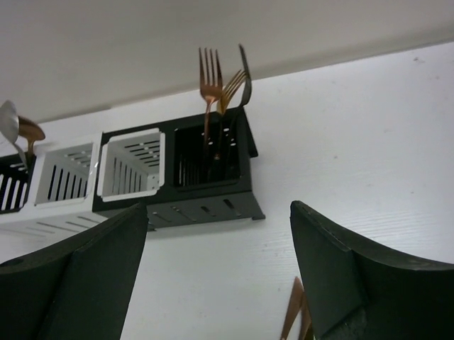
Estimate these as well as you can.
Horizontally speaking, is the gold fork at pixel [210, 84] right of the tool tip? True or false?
false

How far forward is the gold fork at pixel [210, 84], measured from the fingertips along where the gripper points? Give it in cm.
about 19.3 centimeters

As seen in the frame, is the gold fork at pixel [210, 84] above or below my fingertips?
above

